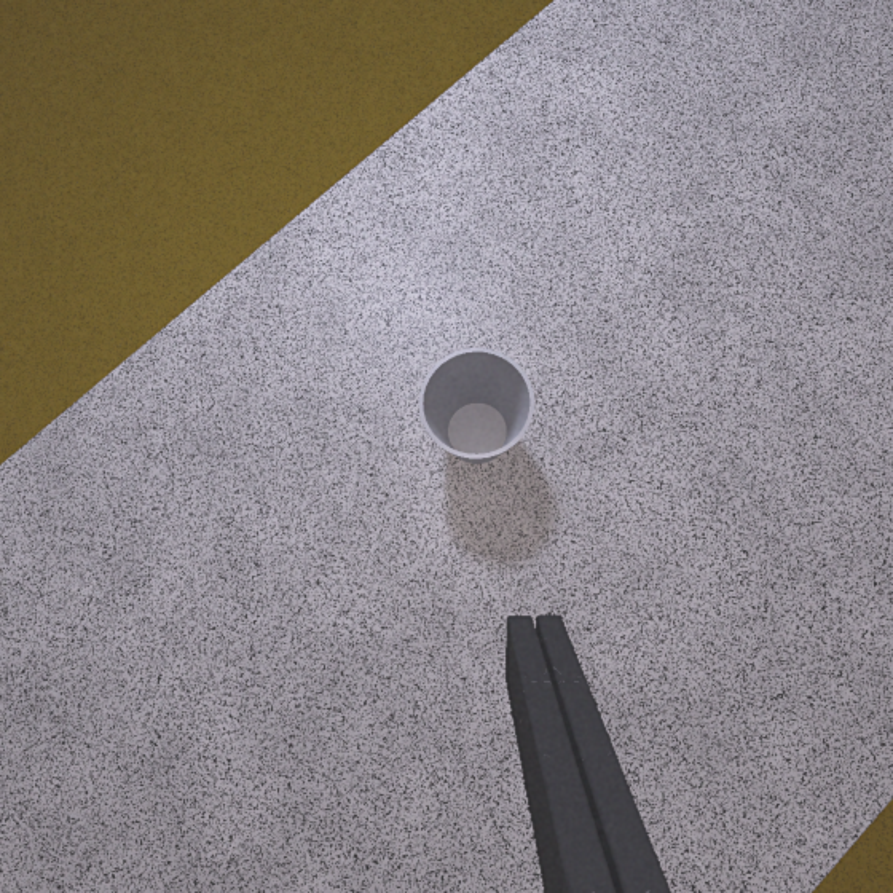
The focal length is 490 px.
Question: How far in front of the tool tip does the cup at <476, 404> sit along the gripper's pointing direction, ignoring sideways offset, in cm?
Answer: About 32.3 centimetres.

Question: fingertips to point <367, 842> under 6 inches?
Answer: No.

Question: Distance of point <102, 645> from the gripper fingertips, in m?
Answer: About 0.439 metres.

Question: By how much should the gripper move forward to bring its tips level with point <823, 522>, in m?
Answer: About 0.256 metres.

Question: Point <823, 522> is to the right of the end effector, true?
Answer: Yes.

